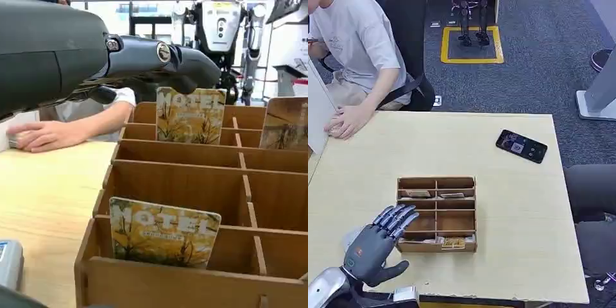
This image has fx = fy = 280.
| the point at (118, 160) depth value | 20.0 centimetres |
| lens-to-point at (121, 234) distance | 13.9 centimetres |
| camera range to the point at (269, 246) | 15.5 centimetres |
